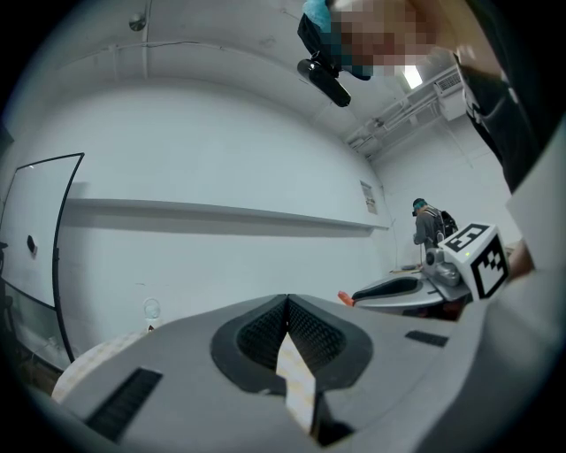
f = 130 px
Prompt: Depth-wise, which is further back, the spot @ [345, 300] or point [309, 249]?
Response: Point [309, 249]

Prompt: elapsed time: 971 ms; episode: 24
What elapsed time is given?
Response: The elapsed time given is 971 ms.

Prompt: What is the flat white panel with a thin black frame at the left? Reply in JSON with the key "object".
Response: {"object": "whiteboard"}

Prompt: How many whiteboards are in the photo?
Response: One whiteboard

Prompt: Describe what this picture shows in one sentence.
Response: A wide-angle view past a gripper's dark jaws shows a white-walled room with a person close by at the upper right, another person in a green cap in the background, and a cube with black-and-white markers.

